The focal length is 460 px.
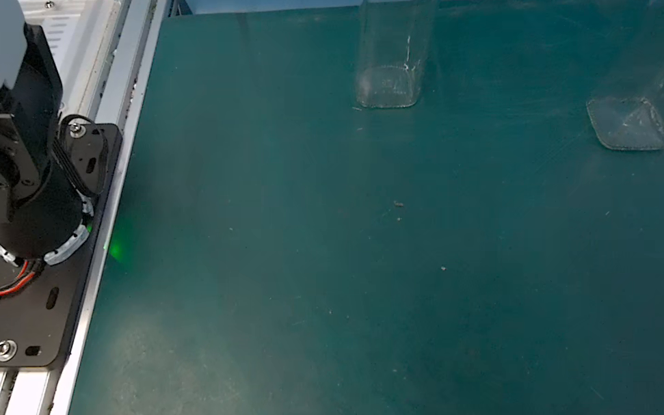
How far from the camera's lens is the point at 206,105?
427 mm

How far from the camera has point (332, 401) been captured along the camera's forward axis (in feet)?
0.934

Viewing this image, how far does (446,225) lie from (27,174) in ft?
0.938

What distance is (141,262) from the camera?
335mm

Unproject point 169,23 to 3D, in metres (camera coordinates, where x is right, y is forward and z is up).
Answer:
(-0.176, 0.494, 0.184)

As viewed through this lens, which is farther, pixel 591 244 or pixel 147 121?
pixel 147 121

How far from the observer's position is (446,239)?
354 mm

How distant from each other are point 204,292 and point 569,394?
245 mm

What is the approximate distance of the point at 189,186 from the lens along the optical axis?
0.375 metres

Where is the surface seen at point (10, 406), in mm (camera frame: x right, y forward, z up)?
(-212, 274, -122)

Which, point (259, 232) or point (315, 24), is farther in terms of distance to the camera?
point (315, 24)

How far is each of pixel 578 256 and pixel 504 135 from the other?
0.373 ft

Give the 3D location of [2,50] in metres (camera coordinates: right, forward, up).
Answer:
(-0.167, 0.222, 0.074)

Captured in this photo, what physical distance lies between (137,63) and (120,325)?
0.870 feet

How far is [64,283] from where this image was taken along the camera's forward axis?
311 millimetres

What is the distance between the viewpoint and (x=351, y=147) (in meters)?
0.402

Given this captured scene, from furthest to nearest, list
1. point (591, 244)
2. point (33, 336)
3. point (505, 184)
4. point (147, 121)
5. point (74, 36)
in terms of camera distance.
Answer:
1. point (74, 36)
2. point (147, 121)
3. point (505, 184)
4. point (591, 244)
5. point (33, 336)

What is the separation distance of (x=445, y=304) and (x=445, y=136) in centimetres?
14.8

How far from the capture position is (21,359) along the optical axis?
0.921 feet

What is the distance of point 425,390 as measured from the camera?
11.46 inches

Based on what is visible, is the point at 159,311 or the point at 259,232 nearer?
the point at 159,311

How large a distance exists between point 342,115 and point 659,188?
25.3 cm

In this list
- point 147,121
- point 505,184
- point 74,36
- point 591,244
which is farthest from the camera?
point 74,36
